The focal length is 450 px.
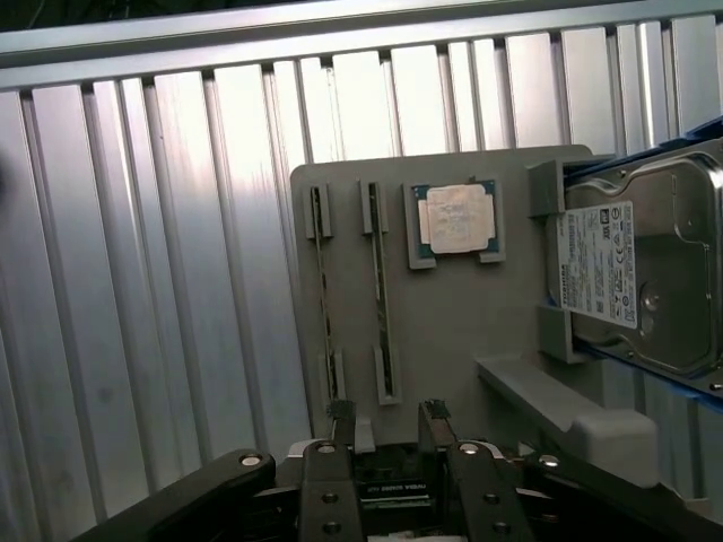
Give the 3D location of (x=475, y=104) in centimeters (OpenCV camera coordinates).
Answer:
(7.9, -11.9, 30.5)

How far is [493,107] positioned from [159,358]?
28.8 cm

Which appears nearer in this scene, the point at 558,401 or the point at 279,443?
the point at 558,401

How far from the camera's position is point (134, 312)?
0.303m

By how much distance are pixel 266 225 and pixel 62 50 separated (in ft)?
0.571

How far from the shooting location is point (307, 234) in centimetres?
27.6

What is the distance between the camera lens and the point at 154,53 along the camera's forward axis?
0.964 feet

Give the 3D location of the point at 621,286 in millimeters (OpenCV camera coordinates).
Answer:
(130, 5, 220)

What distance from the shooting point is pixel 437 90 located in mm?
303

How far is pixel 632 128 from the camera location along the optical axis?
0.311m

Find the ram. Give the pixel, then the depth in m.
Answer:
[381, 295], 0.286 m

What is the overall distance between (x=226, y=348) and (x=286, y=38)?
0.703ft

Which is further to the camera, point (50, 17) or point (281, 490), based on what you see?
point (50, 17)

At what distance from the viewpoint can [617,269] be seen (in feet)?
0.727

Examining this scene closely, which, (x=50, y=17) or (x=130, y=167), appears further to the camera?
(x=50, y=17)

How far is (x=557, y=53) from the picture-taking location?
307mm

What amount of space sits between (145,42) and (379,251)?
20.8 cm

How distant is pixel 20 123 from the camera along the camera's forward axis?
0.956 feet
